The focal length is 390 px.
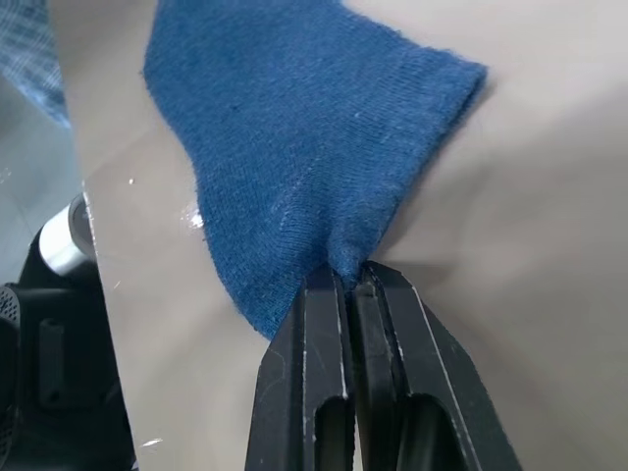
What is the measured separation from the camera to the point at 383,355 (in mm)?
64

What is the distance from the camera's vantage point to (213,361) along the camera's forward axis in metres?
0.107

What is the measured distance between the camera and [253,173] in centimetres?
11.1

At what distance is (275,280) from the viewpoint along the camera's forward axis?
0.098 m

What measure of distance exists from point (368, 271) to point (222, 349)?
0.049m

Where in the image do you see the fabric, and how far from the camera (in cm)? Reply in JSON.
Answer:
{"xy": [334, 246], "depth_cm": 9.4}

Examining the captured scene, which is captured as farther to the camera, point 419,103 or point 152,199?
point 152,199

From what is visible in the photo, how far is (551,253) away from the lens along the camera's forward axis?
85mm

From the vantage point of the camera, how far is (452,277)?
0.296 feet

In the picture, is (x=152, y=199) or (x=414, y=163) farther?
(x=152, y=199)

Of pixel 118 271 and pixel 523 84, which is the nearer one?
pixel 523 84

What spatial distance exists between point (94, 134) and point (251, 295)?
11.3 centimetres

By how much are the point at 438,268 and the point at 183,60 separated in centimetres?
12.4

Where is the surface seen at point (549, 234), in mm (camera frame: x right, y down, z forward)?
(54, 0, 86)

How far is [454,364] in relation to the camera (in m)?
0.062

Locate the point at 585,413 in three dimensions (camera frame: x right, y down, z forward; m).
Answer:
(0.053, 0.034, 0.073)

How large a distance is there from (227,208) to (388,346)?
0.211 feet

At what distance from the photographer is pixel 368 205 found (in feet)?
0.311
